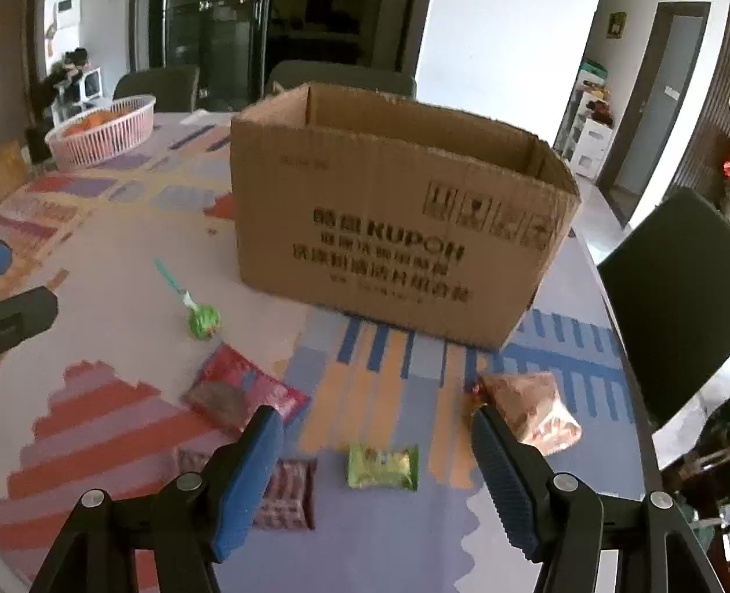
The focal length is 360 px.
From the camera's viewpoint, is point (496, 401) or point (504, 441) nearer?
point (504, 441)

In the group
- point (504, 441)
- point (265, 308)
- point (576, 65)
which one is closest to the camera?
point (504, 441)

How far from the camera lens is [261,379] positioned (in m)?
0.224

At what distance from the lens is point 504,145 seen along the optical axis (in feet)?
0.965

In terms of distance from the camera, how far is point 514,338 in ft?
0.979

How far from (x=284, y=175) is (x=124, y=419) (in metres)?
0.203

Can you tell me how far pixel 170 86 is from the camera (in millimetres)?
722

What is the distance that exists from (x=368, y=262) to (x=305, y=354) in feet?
0.273

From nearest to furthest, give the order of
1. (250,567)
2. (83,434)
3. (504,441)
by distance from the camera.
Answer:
(504,441)
(250,567)
(83,434)

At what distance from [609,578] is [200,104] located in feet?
7.124

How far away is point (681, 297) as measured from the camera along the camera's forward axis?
482 millimetres

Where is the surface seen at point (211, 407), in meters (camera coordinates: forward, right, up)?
(0.208, -0.099, -0.070)

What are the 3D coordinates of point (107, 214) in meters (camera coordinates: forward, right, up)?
(0.373, -0.340, 0.112)

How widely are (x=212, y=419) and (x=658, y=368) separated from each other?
0.725 meters

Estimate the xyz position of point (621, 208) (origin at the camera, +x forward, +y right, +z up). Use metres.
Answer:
(2.489, 2.239, 0.805)

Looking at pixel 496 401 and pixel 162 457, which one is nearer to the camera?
pixel 162 457

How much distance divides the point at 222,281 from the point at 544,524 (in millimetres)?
309

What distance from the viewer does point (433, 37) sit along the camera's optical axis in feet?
3.468

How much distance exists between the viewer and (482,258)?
0.222 m

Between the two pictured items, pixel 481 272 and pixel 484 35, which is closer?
pixel 481 272

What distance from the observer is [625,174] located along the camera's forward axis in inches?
101.67

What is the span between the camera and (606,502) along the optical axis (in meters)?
0.063

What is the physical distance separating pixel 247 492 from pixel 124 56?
2.267 m
